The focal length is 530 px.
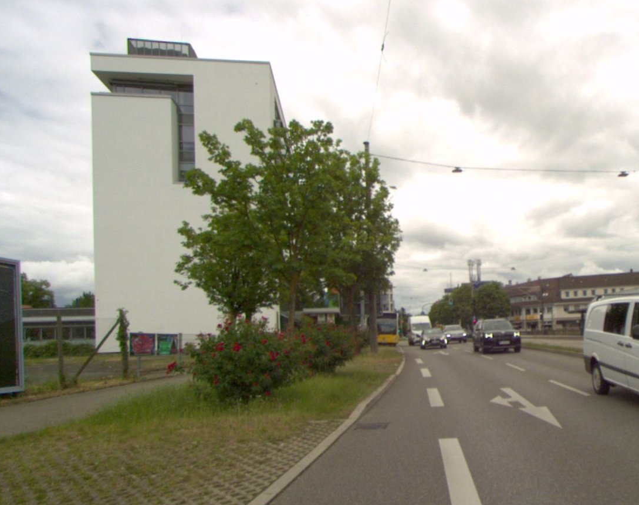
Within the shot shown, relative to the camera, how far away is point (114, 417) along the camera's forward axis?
33.2ft

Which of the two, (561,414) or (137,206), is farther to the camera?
(137,206)

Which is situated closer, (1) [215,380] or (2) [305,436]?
(2) [305,436]

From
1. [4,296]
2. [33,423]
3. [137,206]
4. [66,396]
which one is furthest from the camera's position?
[137,206]

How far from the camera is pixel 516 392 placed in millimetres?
11458

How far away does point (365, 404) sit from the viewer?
10.4m

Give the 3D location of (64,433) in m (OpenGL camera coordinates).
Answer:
(-3.67, -2.80, -9.18)

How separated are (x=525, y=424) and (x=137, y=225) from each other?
44519 millimetres

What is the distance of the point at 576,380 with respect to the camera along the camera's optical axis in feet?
41.1

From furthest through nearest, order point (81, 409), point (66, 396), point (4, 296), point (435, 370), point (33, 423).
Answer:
point (435, 370)
point (66, 396)
point (4, 296)
point (81, 409)
point (33, 423)

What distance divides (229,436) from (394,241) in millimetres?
16750

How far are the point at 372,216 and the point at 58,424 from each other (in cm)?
1645

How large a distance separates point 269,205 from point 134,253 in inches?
1499

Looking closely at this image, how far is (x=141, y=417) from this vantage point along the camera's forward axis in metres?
9.78

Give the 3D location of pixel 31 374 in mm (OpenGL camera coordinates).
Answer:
(-6020, -2828, -13739)

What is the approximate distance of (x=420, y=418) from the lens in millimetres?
9060

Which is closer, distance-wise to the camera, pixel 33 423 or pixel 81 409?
pixel 33 423

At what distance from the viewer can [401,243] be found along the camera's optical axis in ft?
84.3

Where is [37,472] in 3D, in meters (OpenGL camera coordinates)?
(-3.17, -2.64, -7.15)

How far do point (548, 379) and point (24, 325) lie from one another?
1244 cm

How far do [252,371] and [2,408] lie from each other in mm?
5887

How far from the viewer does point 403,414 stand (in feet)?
31.7

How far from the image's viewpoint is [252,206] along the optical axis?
1217cm
